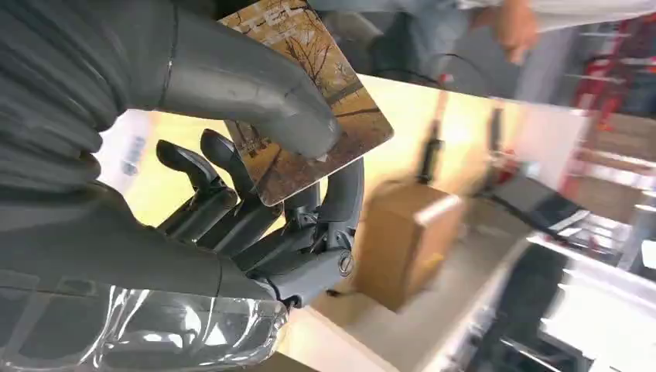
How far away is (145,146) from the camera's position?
378 millimetres

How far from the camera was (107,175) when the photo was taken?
0.36 m

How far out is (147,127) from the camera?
37.2 centimetres

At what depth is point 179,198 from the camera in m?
0.44

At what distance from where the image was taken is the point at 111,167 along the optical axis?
1.172 ft
